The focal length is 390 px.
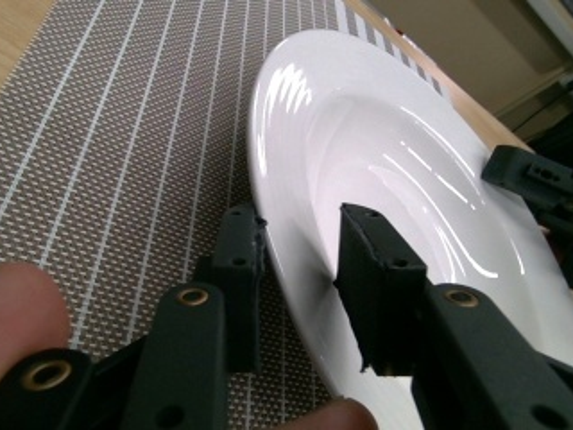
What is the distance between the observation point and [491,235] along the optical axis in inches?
8.69

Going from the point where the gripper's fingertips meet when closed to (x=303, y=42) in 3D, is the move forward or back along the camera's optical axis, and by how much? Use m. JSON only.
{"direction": "forward", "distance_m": 0.045}

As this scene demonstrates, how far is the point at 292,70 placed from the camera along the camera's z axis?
5.74 inches

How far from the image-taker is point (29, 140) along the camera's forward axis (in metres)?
0.106

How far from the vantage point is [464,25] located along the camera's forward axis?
1.529 m

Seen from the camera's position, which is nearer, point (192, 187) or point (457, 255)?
point (192, 187)

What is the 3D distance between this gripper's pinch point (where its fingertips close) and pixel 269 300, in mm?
26

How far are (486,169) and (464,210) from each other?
0.093ft

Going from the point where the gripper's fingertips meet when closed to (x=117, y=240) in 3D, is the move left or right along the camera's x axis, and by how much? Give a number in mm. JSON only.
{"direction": "left", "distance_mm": 53}

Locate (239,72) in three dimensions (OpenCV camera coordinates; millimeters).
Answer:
(-23, -67, 182)

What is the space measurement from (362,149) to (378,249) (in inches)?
5.01

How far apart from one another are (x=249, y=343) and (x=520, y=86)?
1.933 metres

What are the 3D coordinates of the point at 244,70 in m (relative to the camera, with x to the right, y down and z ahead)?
(-0.020, -0.069, 0.186)

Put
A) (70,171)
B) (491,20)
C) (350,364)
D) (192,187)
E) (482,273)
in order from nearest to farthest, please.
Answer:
(350,364), (70,171), (192,187), (482,273), (491,20)

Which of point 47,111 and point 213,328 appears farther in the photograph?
point 47,111

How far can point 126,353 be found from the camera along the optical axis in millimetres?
61

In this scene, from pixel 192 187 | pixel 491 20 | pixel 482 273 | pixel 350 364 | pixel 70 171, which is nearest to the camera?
pixel 350 364

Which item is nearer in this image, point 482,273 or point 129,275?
point 129,275

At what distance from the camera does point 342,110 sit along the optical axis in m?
0.180

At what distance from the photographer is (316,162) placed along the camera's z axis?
0.164 m

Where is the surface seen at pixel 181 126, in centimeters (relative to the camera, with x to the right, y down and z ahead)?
(-4.0, -3.3, 14.5)

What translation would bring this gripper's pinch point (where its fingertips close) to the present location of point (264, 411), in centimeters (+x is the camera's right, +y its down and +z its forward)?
(-1.1, 5.1, 0.2)

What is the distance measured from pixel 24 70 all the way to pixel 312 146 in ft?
0.339

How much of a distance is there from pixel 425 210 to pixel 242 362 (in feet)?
0.553

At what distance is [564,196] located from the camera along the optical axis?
218 mm

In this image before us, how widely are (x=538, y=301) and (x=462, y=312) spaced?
6.99 inches

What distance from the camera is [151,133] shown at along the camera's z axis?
0.134 metres
